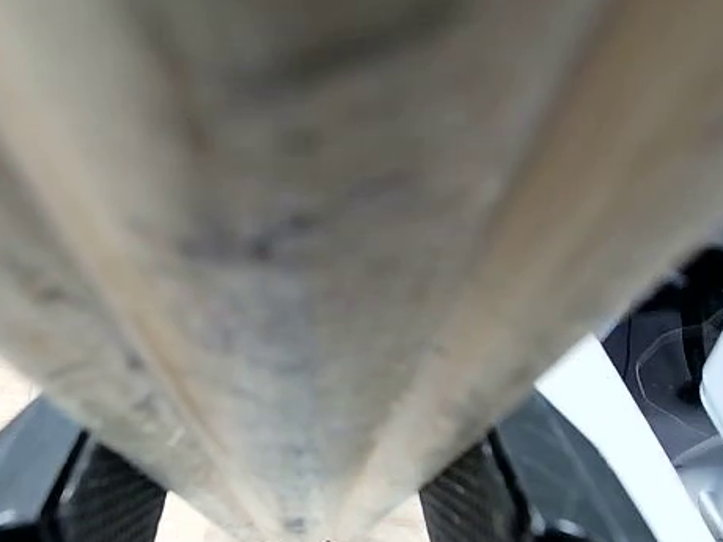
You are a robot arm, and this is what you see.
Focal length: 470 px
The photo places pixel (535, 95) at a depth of 3.2 cm.
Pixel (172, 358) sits 4.5 cm from the camera.
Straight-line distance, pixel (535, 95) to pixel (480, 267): 1.4 cm.
